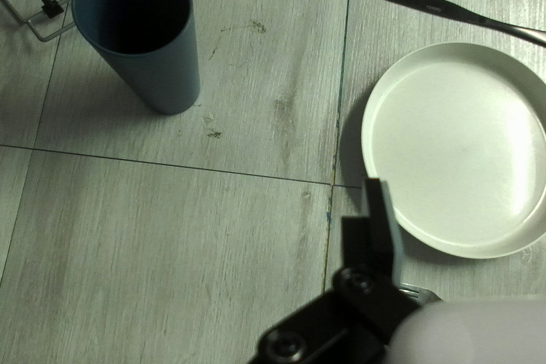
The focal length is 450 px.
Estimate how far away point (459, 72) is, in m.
0.545
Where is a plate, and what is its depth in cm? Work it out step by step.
Location: (467, 141)
Edges: (409, 54), (530, 244)
Apparent size = √((530 - 409)² + (244 - 54)²) = 225 px
Physical size ≈ 25.1 cm
Distance from the camera = focal length · physical size / apparent size = 450 · 25.1 / 225 = 50.2 cm
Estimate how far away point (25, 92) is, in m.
0.475
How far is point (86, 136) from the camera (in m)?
0.474
